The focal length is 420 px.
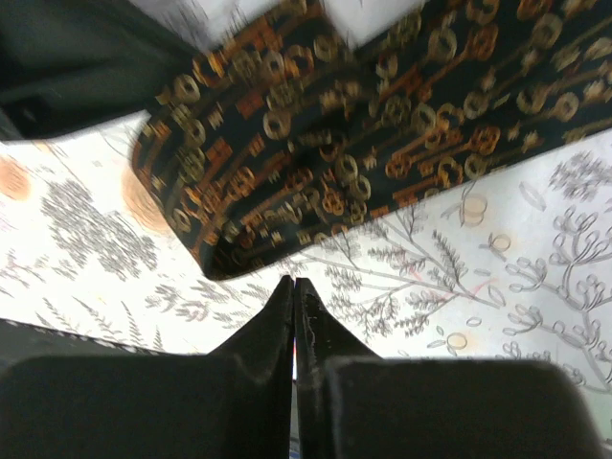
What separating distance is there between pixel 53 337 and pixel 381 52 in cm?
30.4

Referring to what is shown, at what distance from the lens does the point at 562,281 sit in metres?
0.175

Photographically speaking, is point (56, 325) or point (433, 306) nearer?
point (433, 306)

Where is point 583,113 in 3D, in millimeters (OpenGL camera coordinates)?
(98, 41, -147)

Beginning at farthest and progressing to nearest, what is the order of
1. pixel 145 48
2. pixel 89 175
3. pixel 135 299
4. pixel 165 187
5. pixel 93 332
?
1. pixel 93 332
2. pixel 135 299
3. pixel 89 175
4. pixel 165 187
5. pixel 145 48

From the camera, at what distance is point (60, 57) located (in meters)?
0.146

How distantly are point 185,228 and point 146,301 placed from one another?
0.316 feet

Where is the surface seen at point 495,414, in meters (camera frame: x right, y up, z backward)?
(0.014, -0.014, -0.031)

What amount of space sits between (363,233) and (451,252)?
0.040 m

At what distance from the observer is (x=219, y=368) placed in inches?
1.30

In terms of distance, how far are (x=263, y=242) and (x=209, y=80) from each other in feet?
0.253

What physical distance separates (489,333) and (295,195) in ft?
0.368

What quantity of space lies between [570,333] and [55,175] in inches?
11.14

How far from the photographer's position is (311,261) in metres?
0.209

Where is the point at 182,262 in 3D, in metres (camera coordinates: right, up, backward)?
(-0.071, -0.019, -0.237)

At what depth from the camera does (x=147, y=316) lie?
0.264m

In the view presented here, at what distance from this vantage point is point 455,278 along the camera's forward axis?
18.9cm

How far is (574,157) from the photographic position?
0.156m

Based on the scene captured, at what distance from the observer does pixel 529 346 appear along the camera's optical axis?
19.1cm

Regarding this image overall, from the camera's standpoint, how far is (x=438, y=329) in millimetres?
202

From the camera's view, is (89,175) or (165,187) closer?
(165,187)

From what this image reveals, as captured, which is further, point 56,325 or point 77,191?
point 56,325

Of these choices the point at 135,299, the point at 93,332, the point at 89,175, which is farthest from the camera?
the point at 93,332
